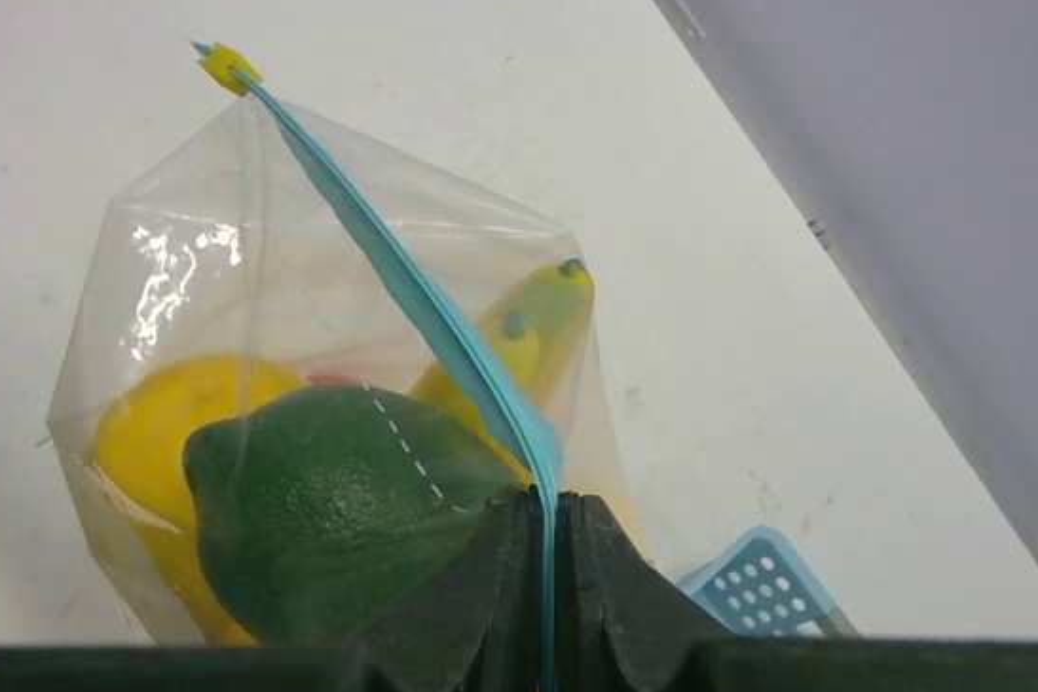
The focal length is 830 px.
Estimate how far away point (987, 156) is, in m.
0.62
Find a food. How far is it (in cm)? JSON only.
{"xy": [342, 480], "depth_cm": 16.8}
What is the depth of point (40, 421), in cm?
42.0
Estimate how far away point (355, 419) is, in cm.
17.3
